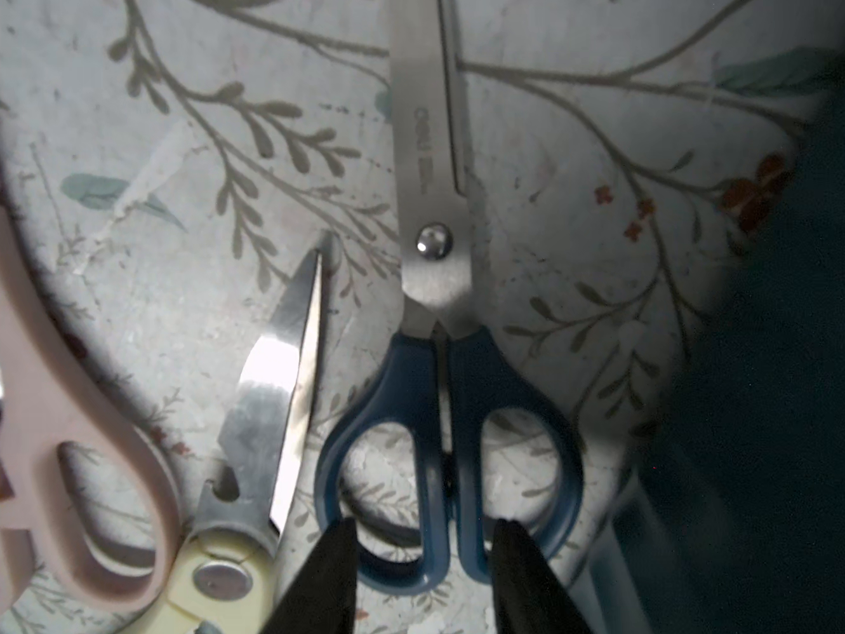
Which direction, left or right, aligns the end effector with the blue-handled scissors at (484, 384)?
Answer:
right
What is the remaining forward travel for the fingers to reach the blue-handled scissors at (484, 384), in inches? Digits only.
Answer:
0.7
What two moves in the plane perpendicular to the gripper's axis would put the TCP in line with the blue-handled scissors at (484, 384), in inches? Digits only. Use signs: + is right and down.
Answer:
(0.5, -1.1)
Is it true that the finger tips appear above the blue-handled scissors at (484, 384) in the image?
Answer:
no
